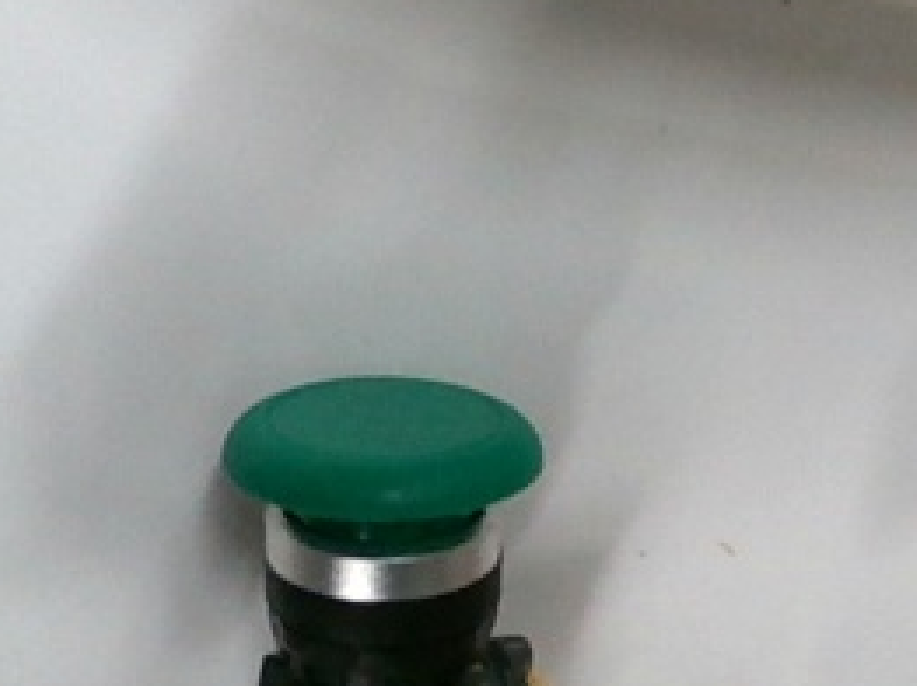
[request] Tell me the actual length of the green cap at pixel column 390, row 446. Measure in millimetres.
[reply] 38 mm
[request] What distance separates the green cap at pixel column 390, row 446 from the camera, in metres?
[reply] 0.163 m
